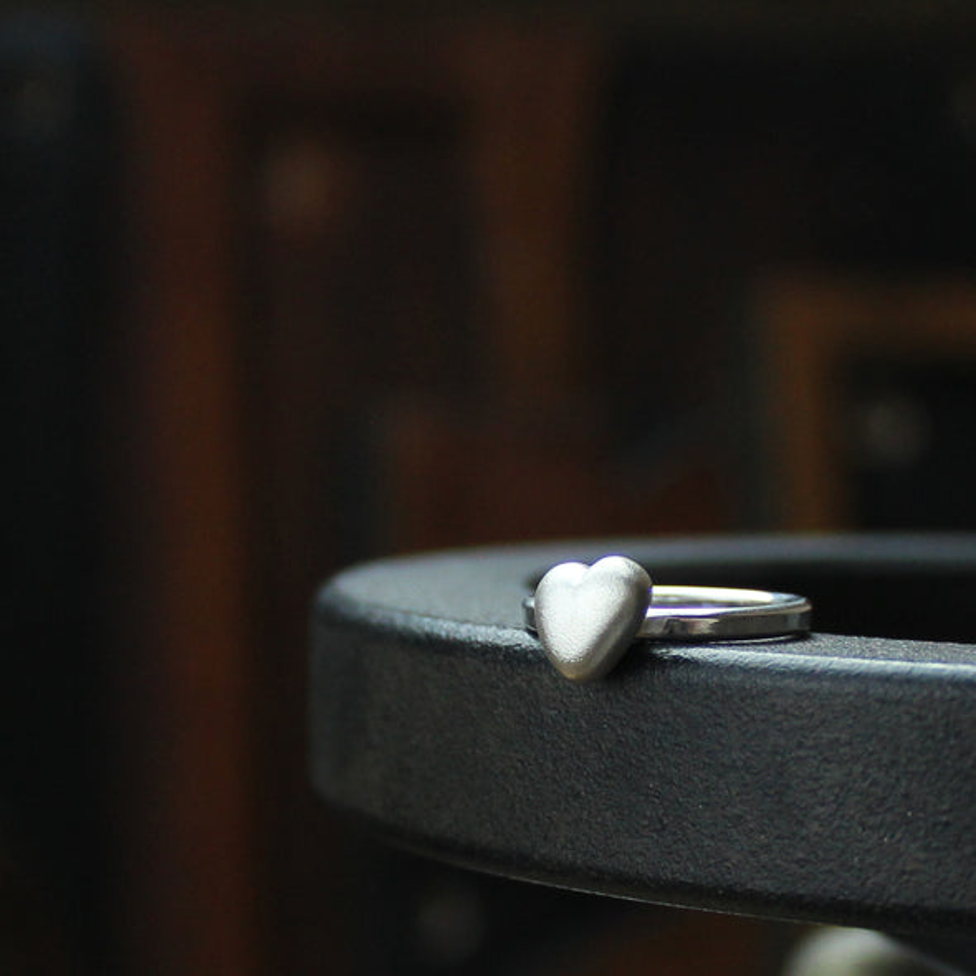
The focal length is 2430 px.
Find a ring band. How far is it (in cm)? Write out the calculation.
Pixel: (715, 612)
Edge pixels: (526, 612), (811, 612)
Span in the image = 811 − 526 = 285 px
Real span ≈ 2.0 cm
Distance from the camera = focal length × real span / span in the image = 2430 × 2.0 / 285 = 17.1 cm
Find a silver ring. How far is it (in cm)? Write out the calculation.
Pixel: (645, 612)
Edge pixels: (526, 616), (811, 612)
Span in the image = √((811 − 526)² + (616 − 612)²) = 285 px
Real span ≈ 2.0 cm
Distance from the camera = focal length × real span / span in the image = 2430 × 2.0 / 285 = 17.1 cm
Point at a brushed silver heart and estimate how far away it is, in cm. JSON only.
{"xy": [591, 614], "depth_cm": 16.7}
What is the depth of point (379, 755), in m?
0.190
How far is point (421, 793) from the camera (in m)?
0.184
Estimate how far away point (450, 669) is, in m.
0.182
